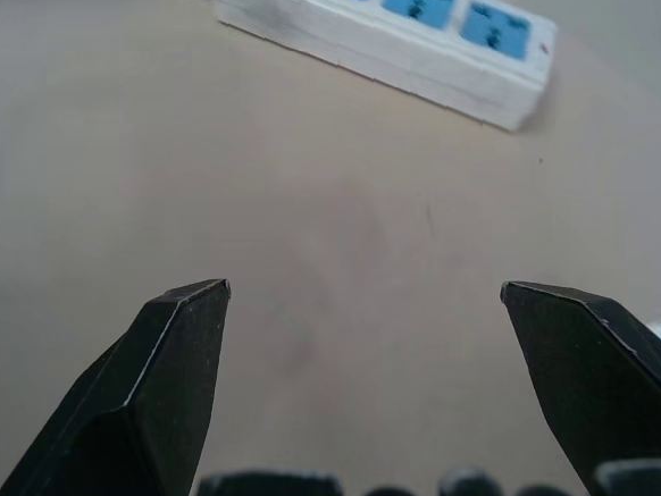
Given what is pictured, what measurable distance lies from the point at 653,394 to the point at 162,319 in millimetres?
73

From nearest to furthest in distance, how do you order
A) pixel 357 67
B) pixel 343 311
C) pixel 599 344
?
pixel 599 344
pixel 343 311
pixel 357 67

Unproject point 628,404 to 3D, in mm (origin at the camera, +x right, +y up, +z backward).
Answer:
(43, -23, -64)

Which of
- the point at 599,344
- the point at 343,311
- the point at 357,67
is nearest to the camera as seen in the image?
the point at 599,344

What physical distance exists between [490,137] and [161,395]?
21.9cm

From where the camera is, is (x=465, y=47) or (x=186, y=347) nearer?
(x=186, y=347)

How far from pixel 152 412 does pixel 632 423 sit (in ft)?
0.225

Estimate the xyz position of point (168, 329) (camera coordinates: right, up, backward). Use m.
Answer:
(-0.025, -0.013, -0.070)

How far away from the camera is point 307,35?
23.1 cm

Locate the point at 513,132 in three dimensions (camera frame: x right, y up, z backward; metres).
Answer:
(0.100, 0.063, -0.244)

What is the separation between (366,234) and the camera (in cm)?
19.4

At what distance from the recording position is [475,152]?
23.0 centimetres

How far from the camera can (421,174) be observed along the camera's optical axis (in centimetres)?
21.6

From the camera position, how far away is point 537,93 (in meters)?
0.223

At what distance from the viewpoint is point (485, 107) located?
0.235m

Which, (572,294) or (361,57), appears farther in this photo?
(361,57)

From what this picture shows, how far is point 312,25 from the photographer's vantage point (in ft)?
0.741

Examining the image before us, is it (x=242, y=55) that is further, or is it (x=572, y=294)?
(x=242, y=55)

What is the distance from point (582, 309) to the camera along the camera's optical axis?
7.4 cm

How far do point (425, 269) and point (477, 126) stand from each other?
0.097 meters

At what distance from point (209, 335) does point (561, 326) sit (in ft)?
0.218

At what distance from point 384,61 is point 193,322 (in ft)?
0.637

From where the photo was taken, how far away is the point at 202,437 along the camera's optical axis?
8.2cm
